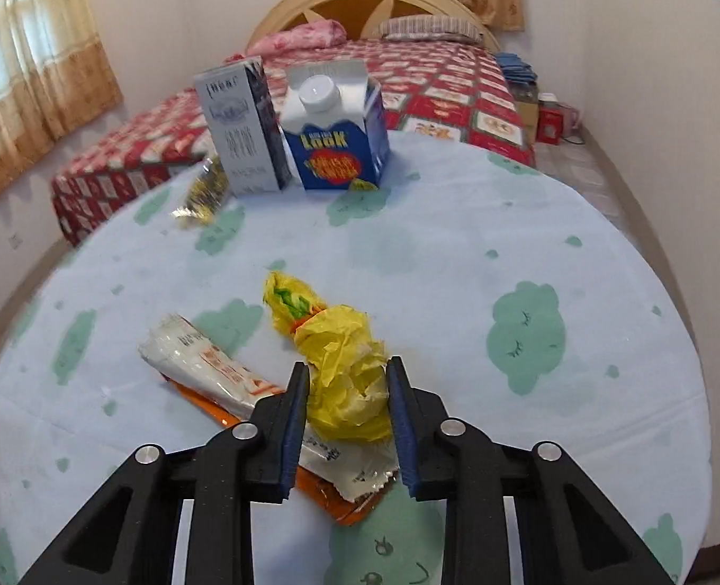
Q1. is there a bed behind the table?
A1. yes, there's a bed with a red patterned cover behind it.

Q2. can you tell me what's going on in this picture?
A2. a black two-fingered gripper is at a crumpled yellow wrapper on a table with a pale cloud-print cloth, with other wrappers and cartons nearby and a bed in the background.

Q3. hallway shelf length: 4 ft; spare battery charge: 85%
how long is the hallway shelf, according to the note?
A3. 4 ft

Q4. Give me the direct distance from the point at (x=185, y=79) to the blue carton near (x=335, y=135).
A4. About 2.923 m apart.

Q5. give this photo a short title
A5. gripper reaching for a crumpled yellow wrapper

Q6. I need the depth offset of the shiny gold wrapper near (x=203, y=188) relative to the blue carton near (x=335, y=135), please.
A6. By about 0.060 m.

